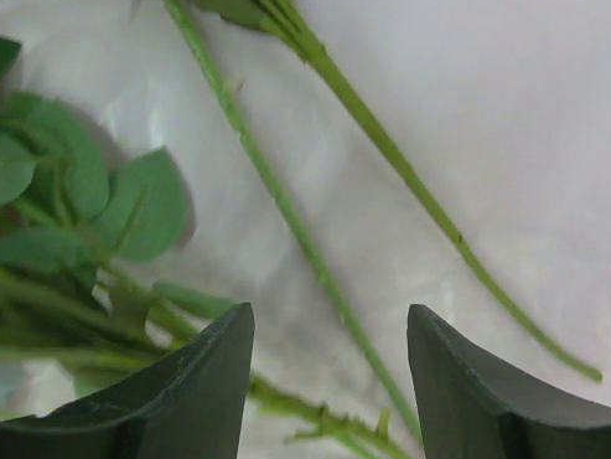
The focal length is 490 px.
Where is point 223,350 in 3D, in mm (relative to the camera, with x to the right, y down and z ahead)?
(-19, 28, 111)

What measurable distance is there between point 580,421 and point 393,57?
16.0 centimetres

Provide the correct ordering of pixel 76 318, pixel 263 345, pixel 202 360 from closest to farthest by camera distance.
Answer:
1. pixel 202 360
2. pixel 76 318
3. pixel 263 345

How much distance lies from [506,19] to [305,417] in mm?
176

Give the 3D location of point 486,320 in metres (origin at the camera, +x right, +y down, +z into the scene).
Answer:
(0.082, 0.041, 0.213)

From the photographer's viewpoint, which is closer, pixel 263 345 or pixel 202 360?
pixel 202 360

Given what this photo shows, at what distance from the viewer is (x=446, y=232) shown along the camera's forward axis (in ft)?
0.67

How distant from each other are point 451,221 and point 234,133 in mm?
96

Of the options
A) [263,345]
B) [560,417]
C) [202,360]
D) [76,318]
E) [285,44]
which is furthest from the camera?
[263,345]

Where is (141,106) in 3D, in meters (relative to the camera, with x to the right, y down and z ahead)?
(-0.059, -0.044, 0.180)

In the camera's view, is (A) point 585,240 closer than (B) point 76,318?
No

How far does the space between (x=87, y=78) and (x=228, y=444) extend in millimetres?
134

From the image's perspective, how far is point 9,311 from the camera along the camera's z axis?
133 millimetres

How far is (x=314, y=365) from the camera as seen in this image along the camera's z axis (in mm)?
203

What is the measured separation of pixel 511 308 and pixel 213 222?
13.7cm

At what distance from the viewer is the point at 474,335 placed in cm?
21.3

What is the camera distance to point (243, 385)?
0.437 feet

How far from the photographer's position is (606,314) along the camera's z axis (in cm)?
22.2

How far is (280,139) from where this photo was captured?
0.19 metres

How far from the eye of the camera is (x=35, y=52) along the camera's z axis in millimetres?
173

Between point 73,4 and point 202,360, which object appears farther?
point 73,4

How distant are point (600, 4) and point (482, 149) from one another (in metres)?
0.08

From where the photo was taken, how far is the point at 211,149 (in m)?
0.19
